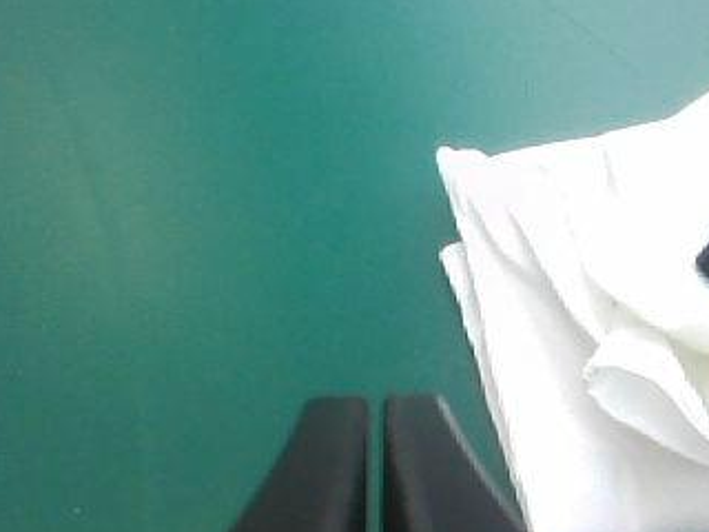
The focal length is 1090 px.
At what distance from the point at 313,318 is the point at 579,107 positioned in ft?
0.464

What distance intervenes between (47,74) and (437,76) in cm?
19.2

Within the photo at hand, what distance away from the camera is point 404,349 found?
44.2 cm

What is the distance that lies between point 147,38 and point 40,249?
0.364ft

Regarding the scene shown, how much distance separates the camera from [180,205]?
48.8 cm

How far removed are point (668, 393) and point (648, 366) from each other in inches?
0.46

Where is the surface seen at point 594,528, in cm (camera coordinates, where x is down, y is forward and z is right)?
(9.4, 40.4, 8.7)

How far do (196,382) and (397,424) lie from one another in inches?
14.01

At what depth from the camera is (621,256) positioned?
1.394 ft

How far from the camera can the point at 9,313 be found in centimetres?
49.4

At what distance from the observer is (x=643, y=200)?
0.430 metres

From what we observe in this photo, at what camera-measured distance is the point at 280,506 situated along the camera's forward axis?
94mm

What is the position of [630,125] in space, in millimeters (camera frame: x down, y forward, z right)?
(-58, 445, 113)

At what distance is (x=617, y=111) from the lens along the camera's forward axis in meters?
0.448

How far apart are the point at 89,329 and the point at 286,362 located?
9.2cm

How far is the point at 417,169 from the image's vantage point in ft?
1.521

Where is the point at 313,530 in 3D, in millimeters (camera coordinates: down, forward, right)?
(21, 89, -3)

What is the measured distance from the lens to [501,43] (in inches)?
18.51
